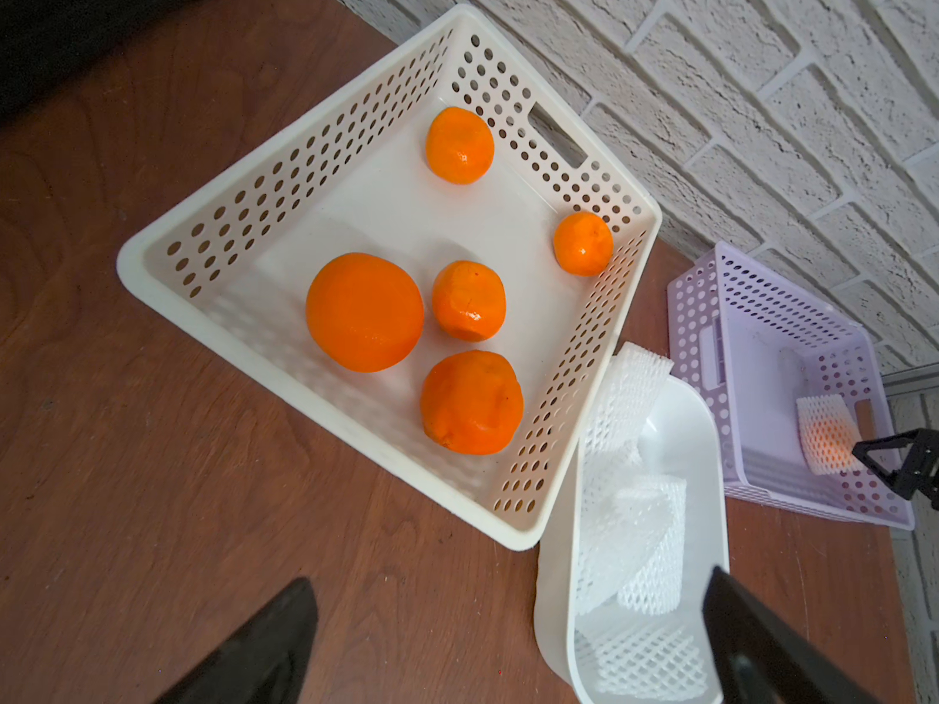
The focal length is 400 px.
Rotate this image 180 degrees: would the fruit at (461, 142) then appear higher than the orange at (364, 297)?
No.
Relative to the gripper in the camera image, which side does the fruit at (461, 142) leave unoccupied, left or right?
Right.
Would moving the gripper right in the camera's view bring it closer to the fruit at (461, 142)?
No.
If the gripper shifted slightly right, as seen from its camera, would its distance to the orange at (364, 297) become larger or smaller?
Larger.
